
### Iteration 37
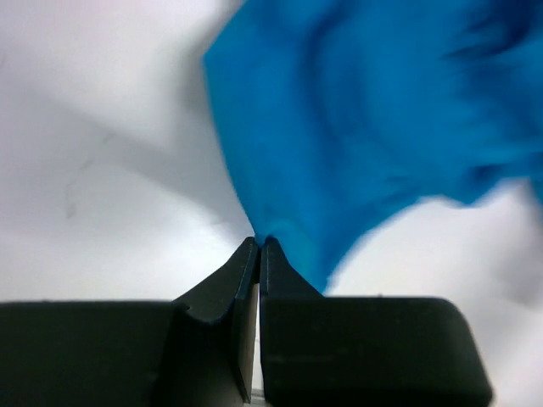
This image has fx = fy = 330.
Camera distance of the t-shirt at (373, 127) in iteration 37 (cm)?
24.7 centimeters

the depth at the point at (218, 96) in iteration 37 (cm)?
21.2 centimeters


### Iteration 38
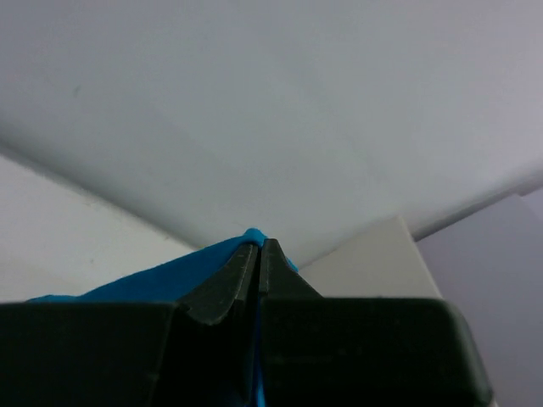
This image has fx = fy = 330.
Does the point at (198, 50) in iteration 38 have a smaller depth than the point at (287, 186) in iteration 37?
Nope

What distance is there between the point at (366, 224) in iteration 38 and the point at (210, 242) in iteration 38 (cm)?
51.4 centimeters


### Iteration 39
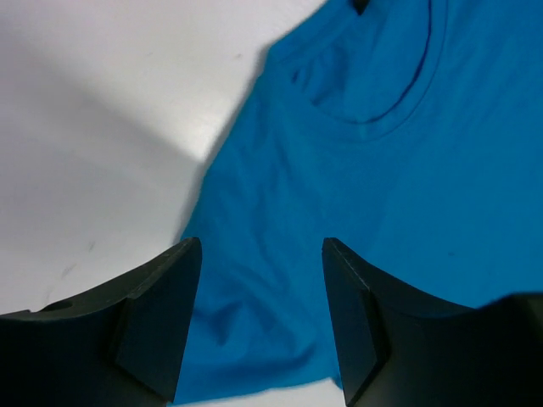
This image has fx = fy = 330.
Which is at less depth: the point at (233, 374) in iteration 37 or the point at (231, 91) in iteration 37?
The point at (233, 374) in iteration 37

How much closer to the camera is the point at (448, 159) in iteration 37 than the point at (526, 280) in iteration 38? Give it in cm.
78.7 centimeters


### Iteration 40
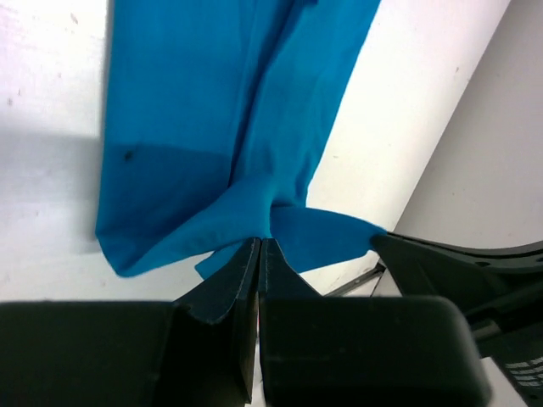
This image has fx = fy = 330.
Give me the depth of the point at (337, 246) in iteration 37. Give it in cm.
28.6 centimeters


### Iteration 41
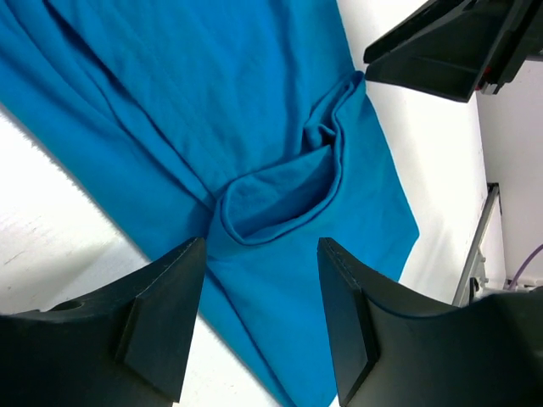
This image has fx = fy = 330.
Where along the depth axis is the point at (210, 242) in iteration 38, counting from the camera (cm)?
106.8 centimeters


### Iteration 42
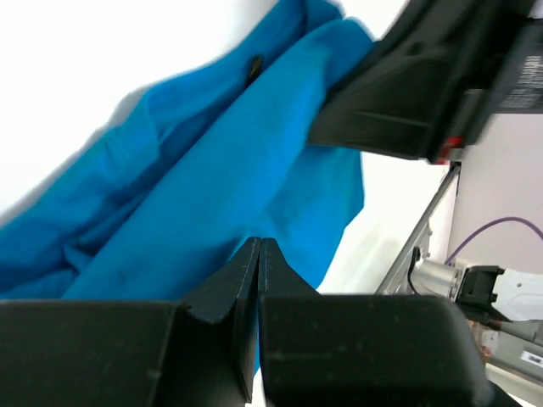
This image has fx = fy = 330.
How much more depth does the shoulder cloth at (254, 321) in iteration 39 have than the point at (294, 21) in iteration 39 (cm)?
3.9 centimeters

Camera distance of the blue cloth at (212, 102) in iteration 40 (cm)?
22.2 centimeters

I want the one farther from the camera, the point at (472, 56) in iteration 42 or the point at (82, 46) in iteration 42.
The point at (472, 56) in iteration 42

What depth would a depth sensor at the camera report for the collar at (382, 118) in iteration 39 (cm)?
26.4 centimeters

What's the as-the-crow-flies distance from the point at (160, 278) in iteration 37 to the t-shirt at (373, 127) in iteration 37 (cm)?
19.8 centimeters

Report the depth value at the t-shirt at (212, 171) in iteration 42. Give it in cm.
15.8 centimeters

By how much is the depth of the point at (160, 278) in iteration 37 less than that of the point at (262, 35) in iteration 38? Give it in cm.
36.7 centimeters

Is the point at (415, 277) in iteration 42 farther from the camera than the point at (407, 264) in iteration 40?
Yep

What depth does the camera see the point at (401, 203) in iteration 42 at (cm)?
50.4 centimeters

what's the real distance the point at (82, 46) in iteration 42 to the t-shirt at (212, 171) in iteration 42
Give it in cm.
7.1 centimeters

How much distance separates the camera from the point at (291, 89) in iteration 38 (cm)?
70.9 centimeters

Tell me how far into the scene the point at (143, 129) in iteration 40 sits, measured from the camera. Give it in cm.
19.6 centimeters

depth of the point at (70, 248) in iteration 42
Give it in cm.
13.3 centimeters

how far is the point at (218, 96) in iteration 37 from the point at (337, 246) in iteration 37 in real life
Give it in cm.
15.7 centimeters

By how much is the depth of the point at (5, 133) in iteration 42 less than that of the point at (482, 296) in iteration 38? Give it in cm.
97.6 centimeters

